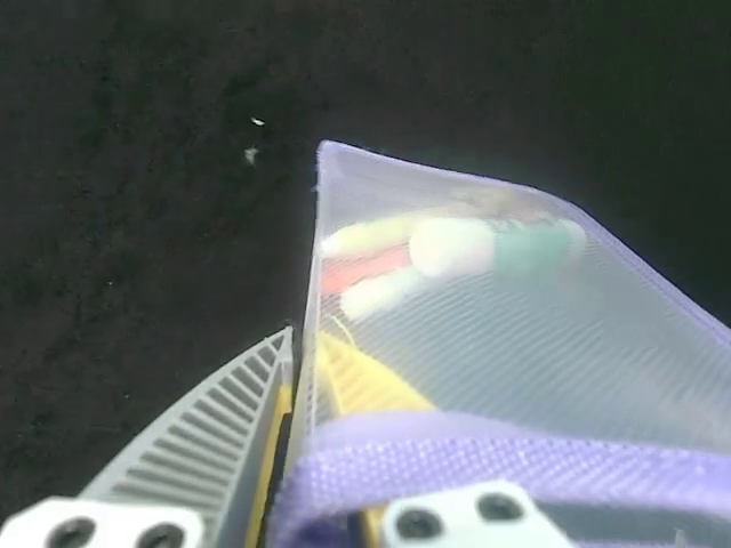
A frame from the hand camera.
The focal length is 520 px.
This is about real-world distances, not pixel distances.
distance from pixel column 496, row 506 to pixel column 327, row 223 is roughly 17.8 cm
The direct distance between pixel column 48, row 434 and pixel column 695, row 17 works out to 40.1 cm.
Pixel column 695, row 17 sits 28.2 cm from the camera.
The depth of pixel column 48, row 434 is 25.5 cm.
